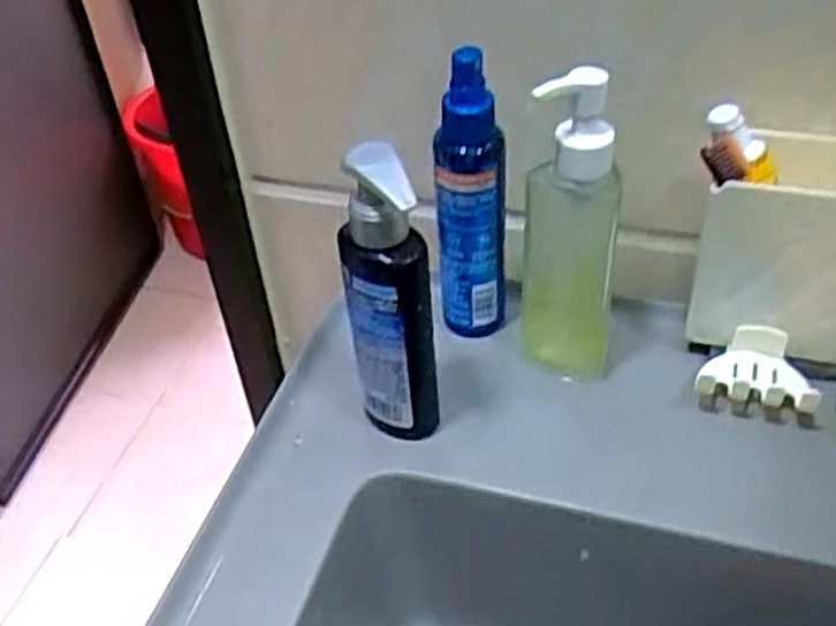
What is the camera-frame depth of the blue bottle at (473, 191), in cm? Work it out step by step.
Edges: (470, 45), (468, 337)
True span across the line of sight ~ 15.4 cm
Apparent span = sqrt((470 - 468)**2 + (337 - 45)**2) = 292 px
Focal length ~ 880 px
Distance = focal length * true span / apparent span = 880 * 15.4 / 292 = 46.4 cm
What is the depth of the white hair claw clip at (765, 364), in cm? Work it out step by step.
Edges: (696, 375), (821, 395)
True span across the line of sight ~ 6.6 cm
Apparent span = sqrt((821 - 696)**2 + (395 - 375)**2) = 127 px
Distance = focal length * true span / apparent span = 880 * 6.6 / 127 = 45.7 cm
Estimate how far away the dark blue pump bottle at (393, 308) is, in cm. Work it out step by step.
Edges: (371, 140), (409, 441)
True span across the line of sight ~ 14.3 cm
Apparent span = sqrt((409 - 371)**2 + (441 - 140)**2) = 303 px
Distance = focal length * true span / apparent span = 880 * 14.3 / 303 = 41.5 cm
